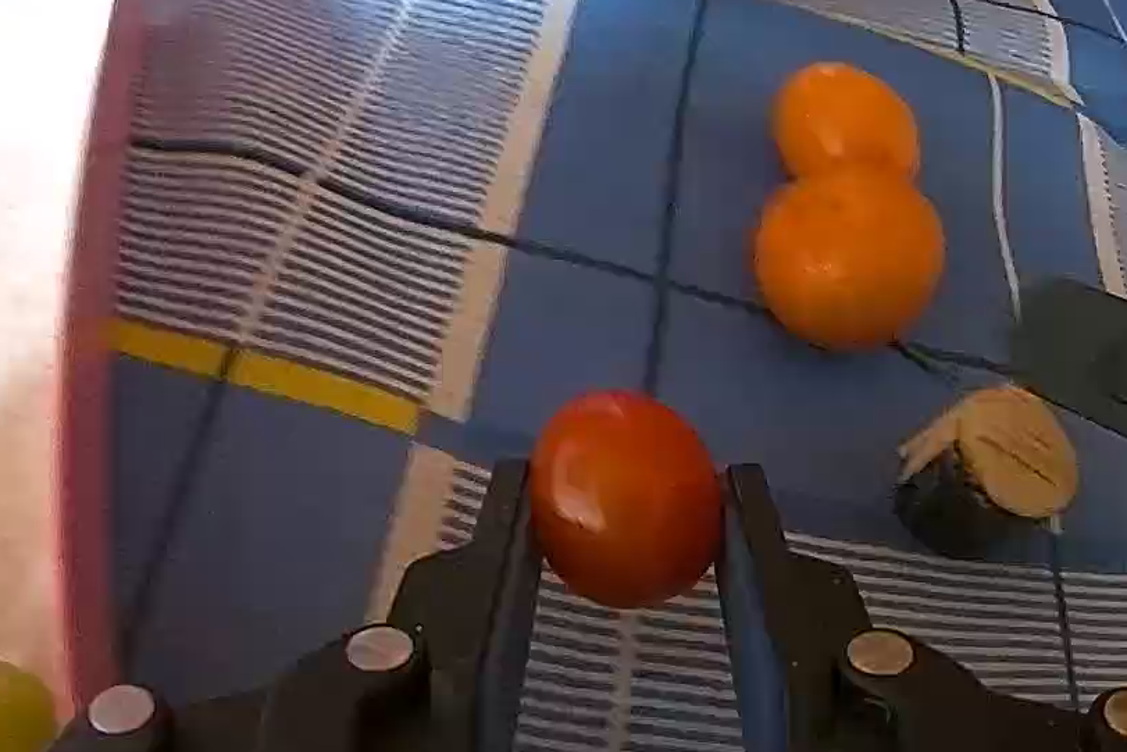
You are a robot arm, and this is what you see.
| width of the red tomato | 2.5 cm |
| the checked blue cloth depth value | 18.8 cm |
